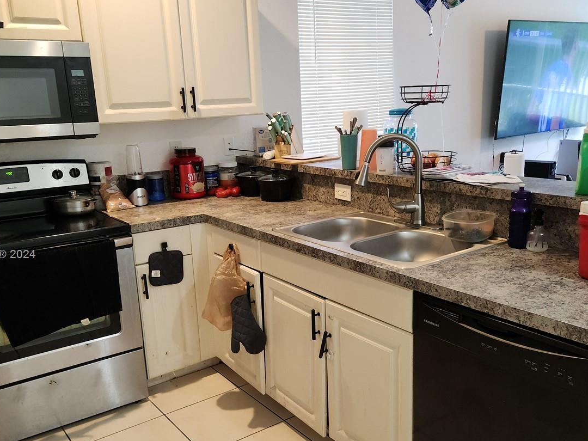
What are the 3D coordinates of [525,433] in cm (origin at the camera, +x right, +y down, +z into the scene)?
(61, 56, 144)

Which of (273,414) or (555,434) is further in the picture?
(273,414)

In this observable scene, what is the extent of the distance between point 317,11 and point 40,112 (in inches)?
79.5

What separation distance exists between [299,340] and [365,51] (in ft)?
8.24

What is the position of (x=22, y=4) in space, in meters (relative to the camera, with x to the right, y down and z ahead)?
(-1.16, -0.91, 2.46)

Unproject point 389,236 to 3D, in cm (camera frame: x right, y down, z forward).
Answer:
(39, 7, 232)

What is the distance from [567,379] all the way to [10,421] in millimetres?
2211

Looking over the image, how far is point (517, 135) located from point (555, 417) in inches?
159

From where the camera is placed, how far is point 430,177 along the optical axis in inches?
93.6

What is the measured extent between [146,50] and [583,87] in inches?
173

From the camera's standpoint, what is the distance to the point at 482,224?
2052 mm

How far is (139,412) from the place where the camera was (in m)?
2.64

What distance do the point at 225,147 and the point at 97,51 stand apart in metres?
1.00

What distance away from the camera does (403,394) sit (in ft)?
5.95

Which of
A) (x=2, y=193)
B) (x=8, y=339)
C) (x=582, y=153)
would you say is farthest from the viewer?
(x=2, y=193)

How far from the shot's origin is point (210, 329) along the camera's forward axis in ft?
9.62

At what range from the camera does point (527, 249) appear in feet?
6.37

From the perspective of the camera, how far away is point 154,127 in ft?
10.5

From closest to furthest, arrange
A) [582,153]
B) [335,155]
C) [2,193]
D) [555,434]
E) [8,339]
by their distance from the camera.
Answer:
[555,434], [582,153], [8,339], [2,193], [335,155]

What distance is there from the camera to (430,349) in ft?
5.51

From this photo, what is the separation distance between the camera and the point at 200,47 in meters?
2.93

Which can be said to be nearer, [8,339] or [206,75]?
[8,339]

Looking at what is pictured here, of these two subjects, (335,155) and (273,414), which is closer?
(273,414)
